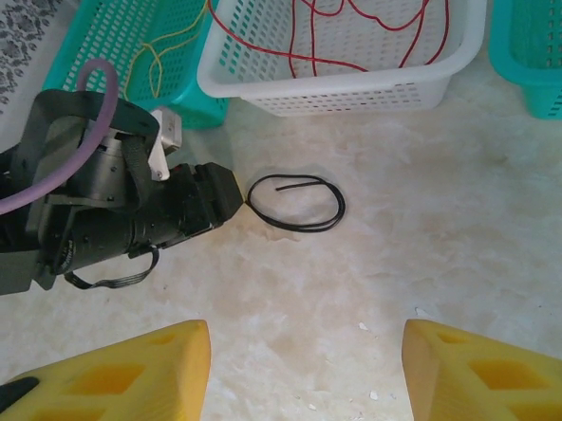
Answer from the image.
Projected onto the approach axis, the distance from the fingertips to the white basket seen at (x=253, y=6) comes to 42.1 centimeters.
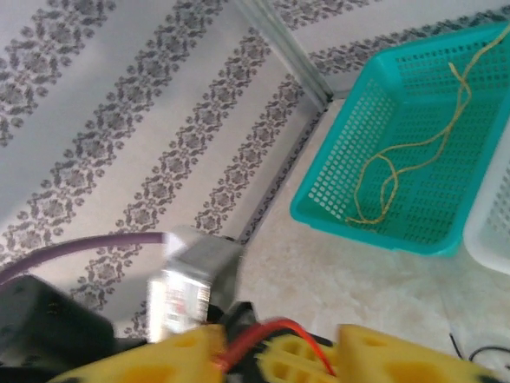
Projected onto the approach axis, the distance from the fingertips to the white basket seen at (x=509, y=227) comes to 26.0 centimeters.
